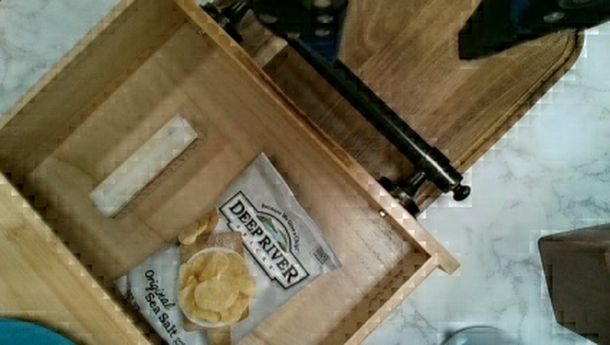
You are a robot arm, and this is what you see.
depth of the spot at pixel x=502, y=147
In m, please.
0.454 m
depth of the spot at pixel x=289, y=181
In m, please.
0.443 m
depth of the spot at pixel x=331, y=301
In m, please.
0.427 m
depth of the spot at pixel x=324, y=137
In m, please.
0.363 m
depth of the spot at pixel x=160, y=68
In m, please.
0.465 m
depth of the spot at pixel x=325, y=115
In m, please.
0.461 m
